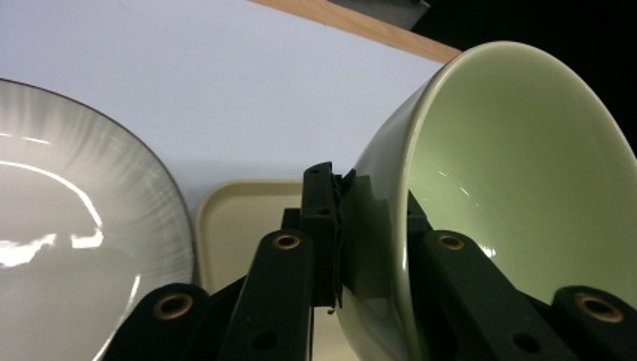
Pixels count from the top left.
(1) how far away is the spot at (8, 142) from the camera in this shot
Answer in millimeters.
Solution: Roughly 164 millimeters from the viewpoint.
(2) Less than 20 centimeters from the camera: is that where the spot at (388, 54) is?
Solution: No
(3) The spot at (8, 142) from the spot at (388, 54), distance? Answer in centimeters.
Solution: Looks like 40.9 centimeters.
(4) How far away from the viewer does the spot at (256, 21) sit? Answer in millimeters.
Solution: 336 millimeters, roughly.
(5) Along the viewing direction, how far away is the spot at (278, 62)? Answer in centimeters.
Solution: 32.1 centimeters from the camera.
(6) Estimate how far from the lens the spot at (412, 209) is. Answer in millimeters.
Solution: 87 millimeters or so.
